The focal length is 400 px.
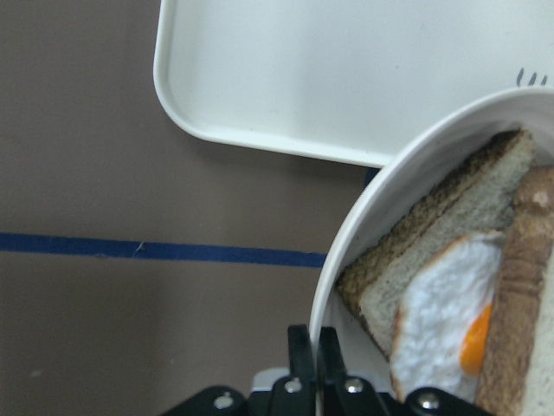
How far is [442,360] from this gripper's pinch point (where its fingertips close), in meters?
0.06

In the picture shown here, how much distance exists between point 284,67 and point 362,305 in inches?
5.85

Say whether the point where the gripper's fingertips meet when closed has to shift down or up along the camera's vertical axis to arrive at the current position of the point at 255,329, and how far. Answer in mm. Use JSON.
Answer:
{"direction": "down", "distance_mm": 22}

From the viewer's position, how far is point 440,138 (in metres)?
0.17

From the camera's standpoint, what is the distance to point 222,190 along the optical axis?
244mm

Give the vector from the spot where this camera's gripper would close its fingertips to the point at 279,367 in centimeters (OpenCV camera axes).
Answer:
(-1.3, 4.8, 10.7)

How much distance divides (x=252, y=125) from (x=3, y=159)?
135 millimetres

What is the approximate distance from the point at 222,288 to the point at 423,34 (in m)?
0.21

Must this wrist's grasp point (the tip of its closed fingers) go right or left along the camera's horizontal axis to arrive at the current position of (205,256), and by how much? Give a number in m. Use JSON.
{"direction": "left", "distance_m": 0.058}

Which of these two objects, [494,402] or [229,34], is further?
[229,34]

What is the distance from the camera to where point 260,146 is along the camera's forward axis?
241mm

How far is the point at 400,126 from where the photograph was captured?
268mm

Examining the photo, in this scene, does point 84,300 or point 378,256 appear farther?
point 84,300

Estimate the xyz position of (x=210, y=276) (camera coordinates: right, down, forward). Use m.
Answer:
(-0.044, 0.043, 0.250)

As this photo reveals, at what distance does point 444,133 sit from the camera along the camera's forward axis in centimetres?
16.3

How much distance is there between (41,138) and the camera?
8.46 inches

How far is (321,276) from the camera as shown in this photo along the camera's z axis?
0.15m

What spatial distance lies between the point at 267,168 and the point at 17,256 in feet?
0.49

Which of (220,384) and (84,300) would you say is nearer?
(84,300)

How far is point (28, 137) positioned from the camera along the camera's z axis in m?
0.21

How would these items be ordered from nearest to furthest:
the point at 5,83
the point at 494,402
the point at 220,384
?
the point at 494,402, the point at 5,83, the point at 220,384

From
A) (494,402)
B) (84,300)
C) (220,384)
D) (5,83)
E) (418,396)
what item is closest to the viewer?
(418,396)

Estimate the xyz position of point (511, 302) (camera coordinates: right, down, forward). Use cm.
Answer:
(8.7, 3.6, 15.0)

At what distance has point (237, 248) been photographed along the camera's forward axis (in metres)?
0.25

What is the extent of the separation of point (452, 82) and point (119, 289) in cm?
25.5

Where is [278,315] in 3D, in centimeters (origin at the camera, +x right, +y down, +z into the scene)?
(-0.2, 7.2, 26.5)

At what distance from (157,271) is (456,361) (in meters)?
0.17
